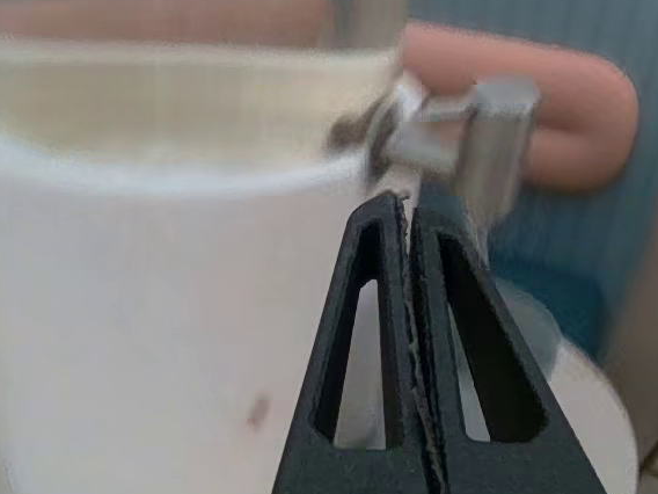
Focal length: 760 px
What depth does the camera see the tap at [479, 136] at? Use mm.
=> approximately 304 millimetres
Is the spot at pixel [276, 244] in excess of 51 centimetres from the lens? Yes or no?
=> no
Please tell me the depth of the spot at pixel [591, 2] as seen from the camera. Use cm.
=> approximately 113.8 centimetres
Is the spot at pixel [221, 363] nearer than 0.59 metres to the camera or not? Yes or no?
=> yes
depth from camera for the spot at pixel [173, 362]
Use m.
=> approximately 0.319 metres
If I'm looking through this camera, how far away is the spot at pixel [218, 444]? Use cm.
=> approximately 34.1 centimetres
